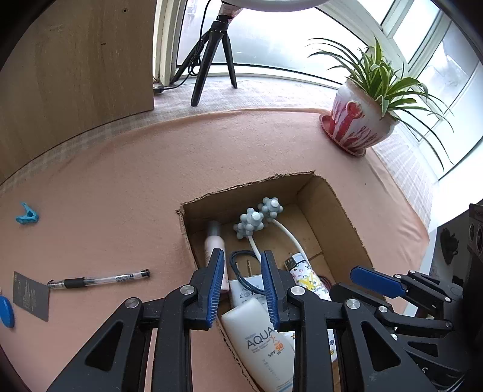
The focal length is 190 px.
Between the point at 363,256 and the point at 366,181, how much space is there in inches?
9.91

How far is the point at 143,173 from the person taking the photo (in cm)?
22.1

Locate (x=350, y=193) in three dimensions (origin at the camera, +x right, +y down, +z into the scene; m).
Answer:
(0.205, -0.024, 0.311)

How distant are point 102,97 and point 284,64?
22.31 inches

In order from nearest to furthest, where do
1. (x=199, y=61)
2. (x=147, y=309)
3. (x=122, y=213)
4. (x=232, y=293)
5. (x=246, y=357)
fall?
(x=147, y=309) < (x=246, y=357) < (x=232, y=293) < (x=122, y=213) < (x=199, y=61)

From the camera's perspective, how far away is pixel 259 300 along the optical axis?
0.155m

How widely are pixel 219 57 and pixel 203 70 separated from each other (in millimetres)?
187

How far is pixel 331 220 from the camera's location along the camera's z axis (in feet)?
0.687

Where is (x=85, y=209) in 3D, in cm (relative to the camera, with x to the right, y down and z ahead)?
(-20.1, 0.4, 17.5)

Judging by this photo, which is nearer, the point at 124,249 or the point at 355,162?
the point at 124,249

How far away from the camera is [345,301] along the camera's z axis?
6.7 centimetres

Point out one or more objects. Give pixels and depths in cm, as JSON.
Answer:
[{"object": "worktop", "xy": [121, 187], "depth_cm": 20.3}, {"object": "pink bottle", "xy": [212, 241], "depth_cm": 17.9}, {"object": "cardboard box", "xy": [338, 208], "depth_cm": 19.8}]

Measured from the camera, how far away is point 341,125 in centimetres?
34.0

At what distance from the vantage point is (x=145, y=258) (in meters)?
0.175

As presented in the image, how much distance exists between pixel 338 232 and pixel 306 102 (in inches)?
16.69

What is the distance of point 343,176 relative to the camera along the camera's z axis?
0.330 meters

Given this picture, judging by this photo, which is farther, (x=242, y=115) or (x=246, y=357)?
(x=242, y=115)

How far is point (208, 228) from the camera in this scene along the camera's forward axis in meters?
0.194
